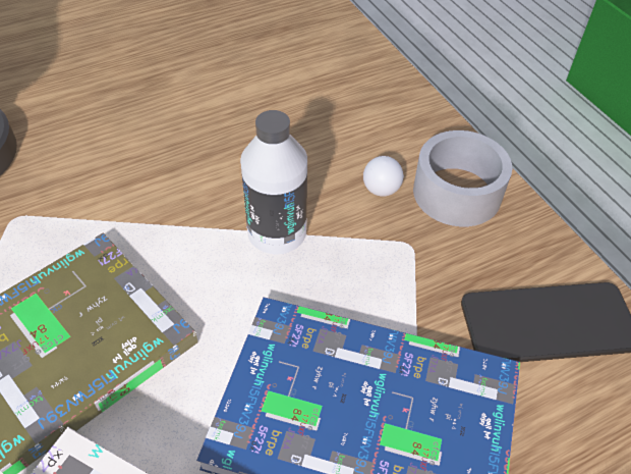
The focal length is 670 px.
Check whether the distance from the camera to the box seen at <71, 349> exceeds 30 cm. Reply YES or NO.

YES.

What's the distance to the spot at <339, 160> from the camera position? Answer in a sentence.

The depth is 76.6 cm.

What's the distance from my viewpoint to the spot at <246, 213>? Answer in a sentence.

It's about 65.8 cm away.

